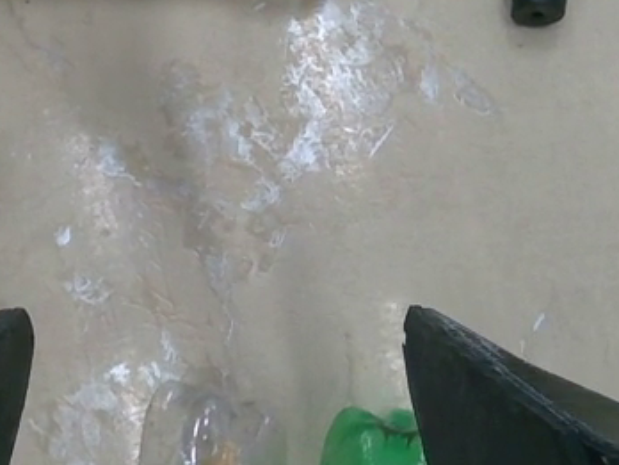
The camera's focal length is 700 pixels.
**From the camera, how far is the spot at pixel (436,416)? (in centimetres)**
Around 13.2 cm.

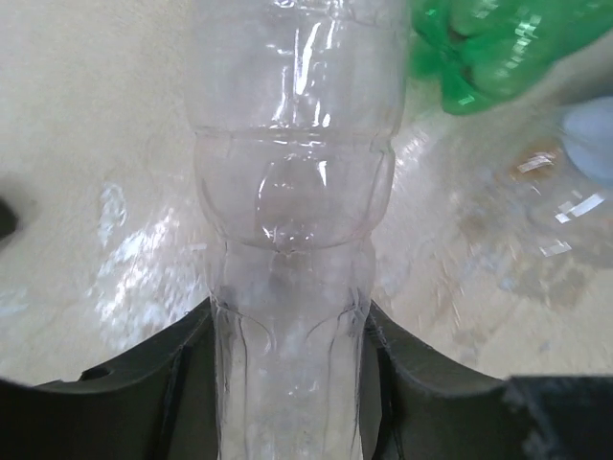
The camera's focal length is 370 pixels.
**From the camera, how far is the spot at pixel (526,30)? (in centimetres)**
Around 13.4 cm.

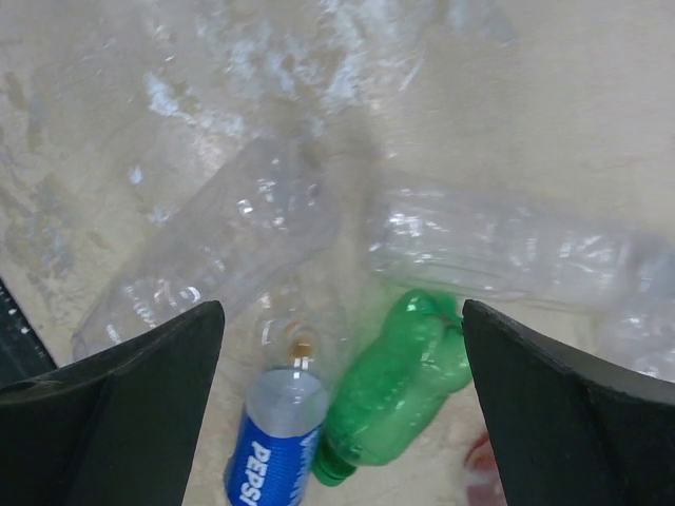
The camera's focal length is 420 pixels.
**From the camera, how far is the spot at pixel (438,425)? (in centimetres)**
Around 31.6 cm.

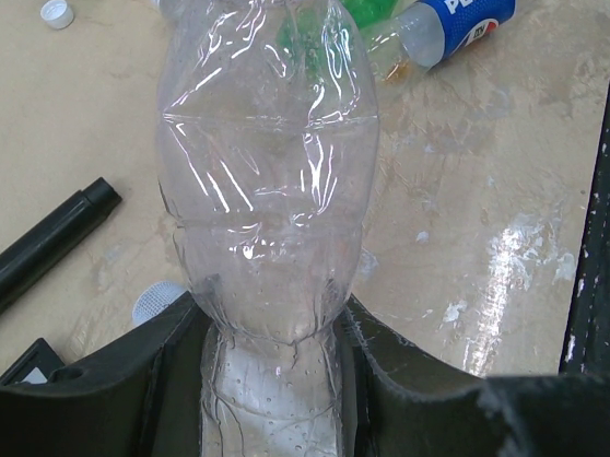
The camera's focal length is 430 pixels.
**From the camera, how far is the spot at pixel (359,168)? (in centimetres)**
Around 9.8 cm.

